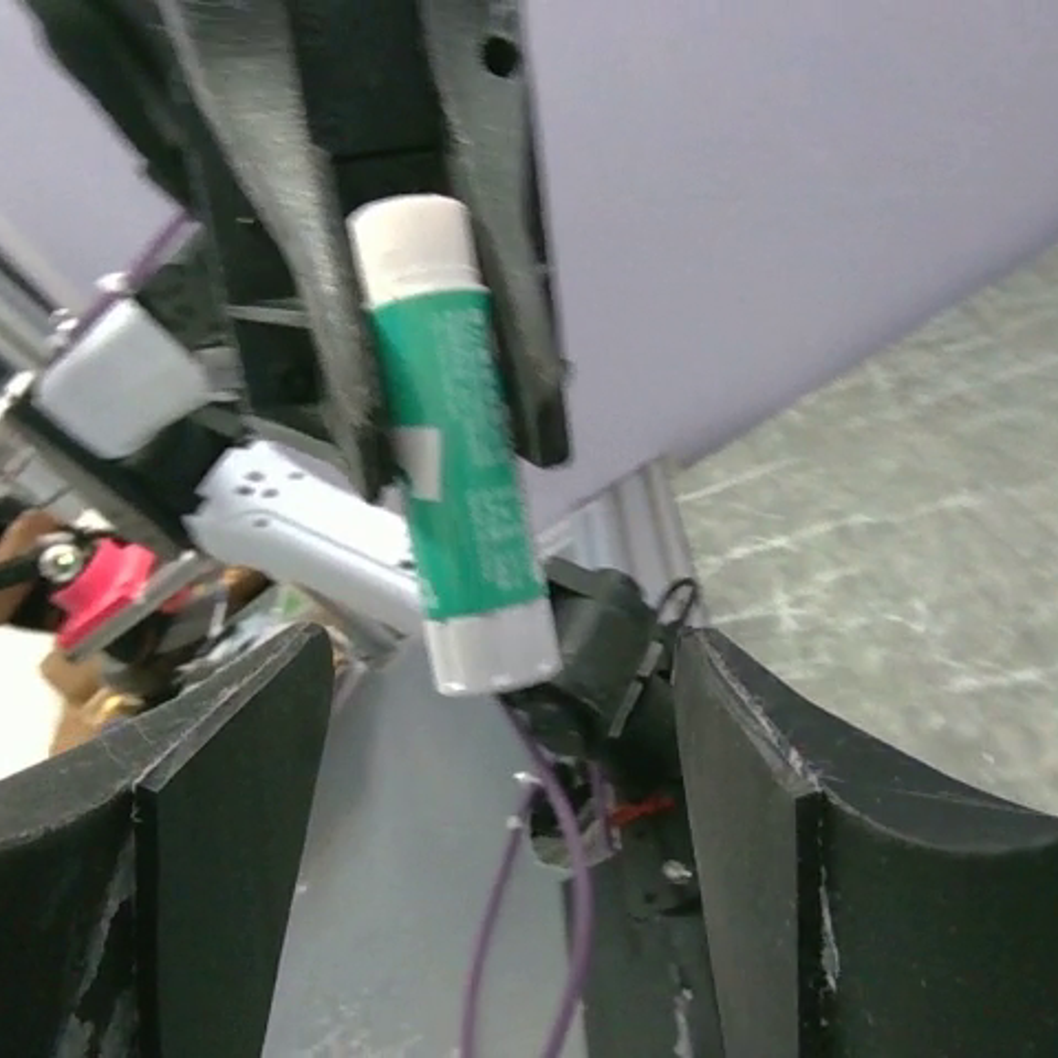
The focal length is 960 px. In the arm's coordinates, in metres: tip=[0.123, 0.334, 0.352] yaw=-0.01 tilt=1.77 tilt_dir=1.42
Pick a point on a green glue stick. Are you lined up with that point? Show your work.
Green glue stick: at (488, 629)
Going straight down, the gripper lands at: (504, 644)
Gap right in the image ≈ 0.002 m
Gap up in the image ≈ -0.006 m
Image right, in the arm's axes = (cos(yaw), sin(yaw)) = (cos(-0.01), sin(-0.01)) = (1.000, -0.010)
Image up, in the arm's axes = (-sin(yaw), cos(yaw)) = (0.010, 1.000)
Move = gap right × image right + gap up × image up = 0.002 × (1.000, -0.010) + (-0.006) × (0.010, 1.000) = (0.002, -0.006) m
New position = tip + move = (0.123, 0.334) + (0.002, -0.006) = (0.125, 0.328) m
Distance to move = √(0.002² + (-0.006)²) = 0.006 m
Lined up (within 0.02 m)? 0.006 < 0.02, so yes
